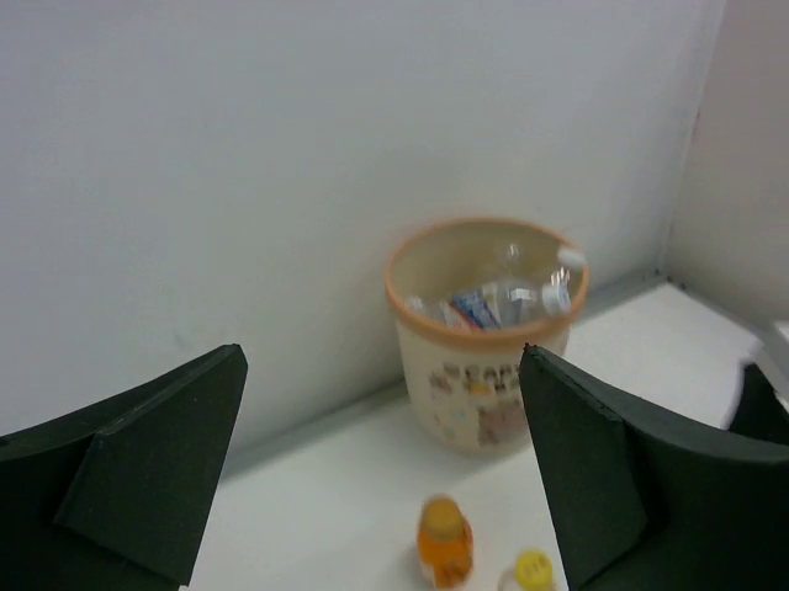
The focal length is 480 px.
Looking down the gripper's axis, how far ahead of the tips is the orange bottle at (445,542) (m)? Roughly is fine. ~0.04 metres.
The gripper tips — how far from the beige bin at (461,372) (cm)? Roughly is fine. ~43 centimetres.
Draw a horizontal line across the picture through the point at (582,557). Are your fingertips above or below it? Above.
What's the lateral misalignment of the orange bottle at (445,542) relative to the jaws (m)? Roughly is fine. Right by 0.05 metres.
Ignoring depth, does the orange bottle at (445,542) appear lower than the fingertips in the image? Yes.
